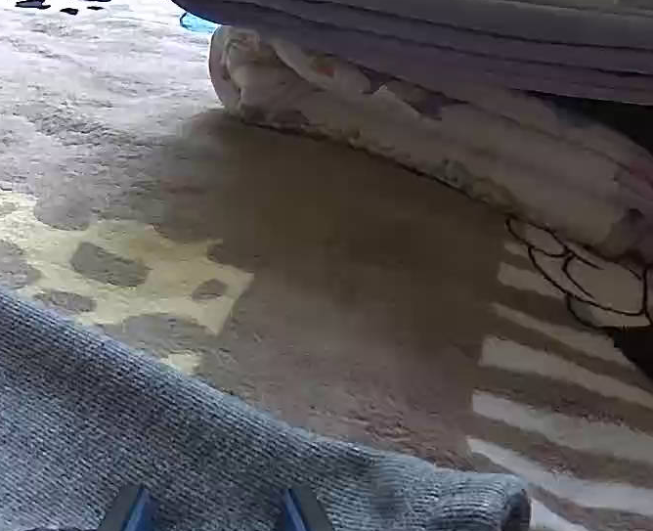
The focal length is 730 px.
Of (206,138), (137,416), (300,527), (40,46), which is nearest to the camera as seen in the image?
(300,527)

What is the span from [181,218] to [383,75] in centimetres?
11.1

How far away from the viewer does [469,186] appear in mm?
318

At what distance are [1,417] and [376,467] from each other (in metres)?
0.08

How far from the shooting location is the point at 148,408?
0.478 feet

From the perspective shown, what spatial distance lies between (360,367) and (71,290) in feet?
0.32

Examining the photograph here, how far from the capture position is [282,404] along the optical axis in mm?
197

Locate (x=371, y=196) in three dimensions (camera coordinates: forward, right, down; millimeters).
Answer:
(307, 19, -29)

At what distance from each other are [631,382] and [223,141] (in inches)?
8.05

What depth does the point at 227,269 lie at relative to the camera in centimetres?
24.9

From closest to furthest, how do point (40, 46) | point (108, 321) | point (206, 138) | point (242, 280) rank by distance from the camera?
point (108, 321) → point (242, 280) → point (206, 138) → point (40, 46)

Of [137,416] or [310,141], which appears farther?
[310,141]

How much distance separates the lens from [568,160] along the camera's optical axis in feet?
0.96

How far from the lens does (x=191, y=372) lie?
20.3 centimetres

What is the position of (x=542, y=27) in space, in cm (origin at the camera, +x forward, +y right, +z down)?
(27.0, 8.7, -9.4)

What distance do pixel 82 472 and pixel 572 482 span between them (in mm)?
129

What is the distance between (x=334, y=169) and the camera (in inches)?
12.63

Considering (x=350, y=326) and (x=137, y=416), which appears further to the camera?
(x=350, y=326)

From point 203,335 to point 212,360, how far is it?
0.01m

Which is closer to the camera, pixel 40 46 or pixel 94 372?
pixel 94 372

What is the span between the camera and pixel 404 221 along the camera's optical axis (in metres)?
0.29

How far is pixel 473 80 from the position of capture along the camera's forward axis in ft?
0.97

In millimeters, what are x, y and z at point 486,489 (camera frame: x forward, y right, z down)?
(140, 33, 44)
